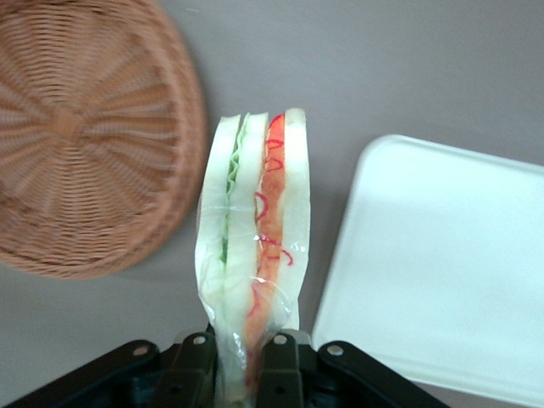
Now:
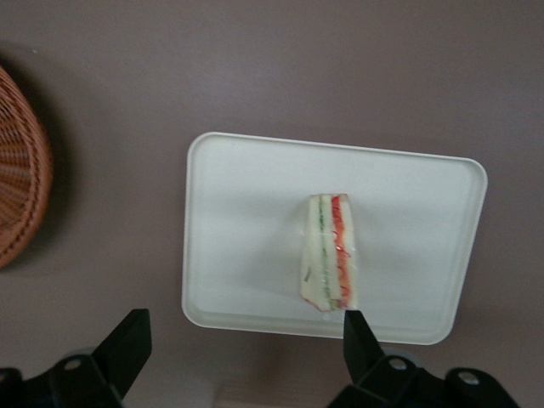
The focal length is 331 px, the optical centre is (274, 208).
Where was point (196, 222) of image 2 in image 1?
[348, 241]
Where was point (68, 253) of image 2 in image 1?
[185, 258]
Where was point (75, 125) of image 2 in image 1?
[224, 106]
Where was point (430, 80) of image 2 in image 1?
out of view
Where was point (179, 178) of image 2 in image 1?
[339, 185]
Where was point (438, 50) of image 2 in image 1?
out of view
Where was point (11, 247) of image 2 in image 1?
[137, 249]
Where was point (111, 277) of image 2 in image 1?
hidden
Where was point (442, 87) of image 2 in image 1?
out of view
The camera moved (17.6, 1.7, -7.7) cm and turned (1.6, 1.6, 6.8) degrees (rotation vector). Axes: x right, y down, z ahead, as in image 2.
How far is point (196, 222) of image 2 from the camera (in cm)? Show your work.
Match in image 1: (348, 241)
Lens distortion: small
Without the rotation = (348, 241) rotated by (-1.6, -1.6, -6.8) degrees = (342, 242)
Disparity in x = 342 − 196 = 146 px
Pixels from centre = 342 − 274 = 68 px
Depth = (focal length × move right − pixels from centre × move ahead) / disparity = (331 × 17.6 − 68 × (-7.7)) / 146 = (5825.6 − (-523.6)) / 146 = 6349.2 / 146 = 43.5 cm
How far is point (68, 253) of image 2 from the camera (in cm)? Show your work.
Match in image 1: (185, 258)
Lens distortion: small
Without the rotation = (185, 258) rotated by (-1.6, -1.6, -6.8) degrees = (182, 279)
Disparity in x = 182 − 68 = 114 px
Pixels from centre = 182 − 274 = -92 px
Depth = (focal length × move right − pixels from centre × move ahead) / disparity = (331 × 17.6 − (-92) × (-7.7)) / 114 = (5825.6 − 708.4) / 114 = 5117.2 / 114 = 44.9 cm
